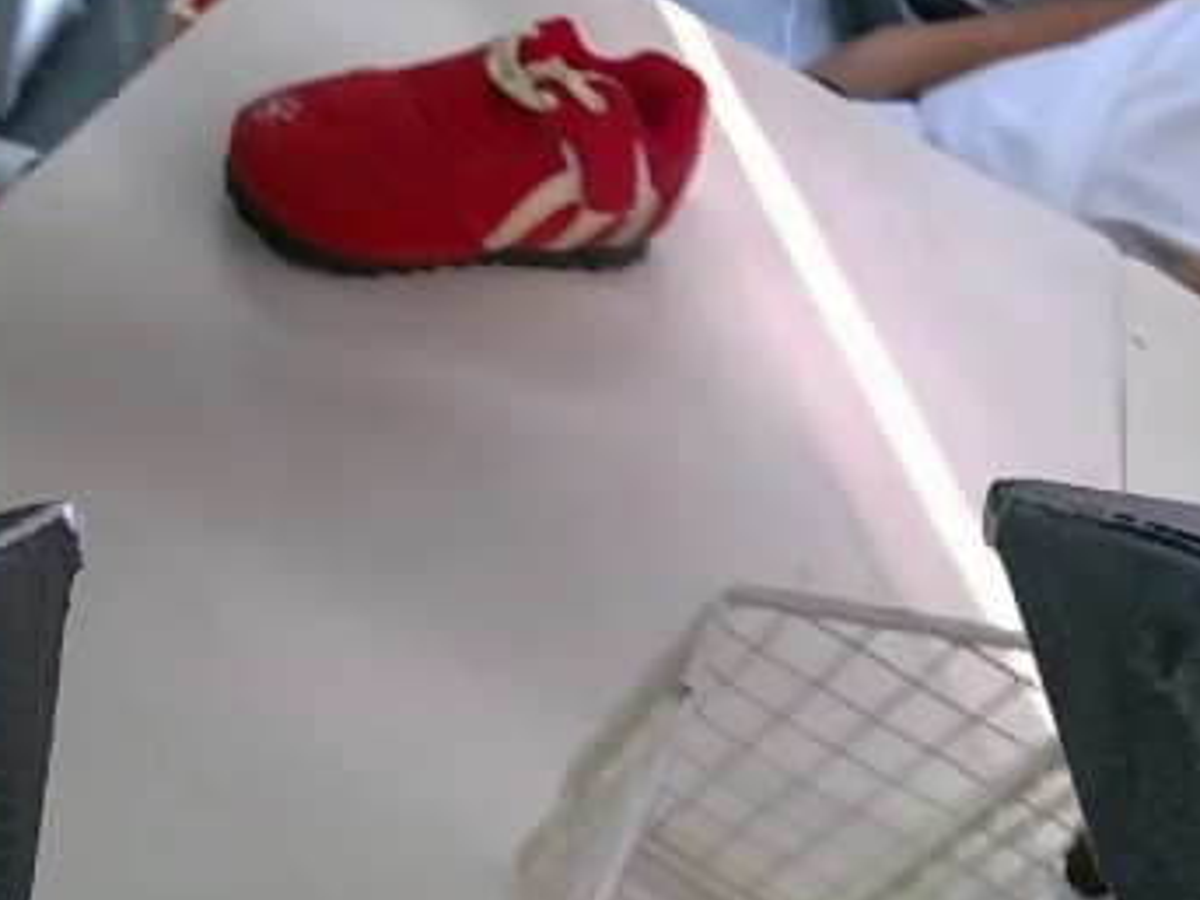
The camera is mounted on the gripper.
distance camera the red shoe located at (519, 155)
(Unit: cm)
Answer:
about 42.3 cm
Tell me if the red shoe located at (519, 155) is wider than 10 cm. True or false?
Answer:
false
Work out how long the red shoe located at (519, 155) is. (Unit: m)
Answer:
about 0.154 m
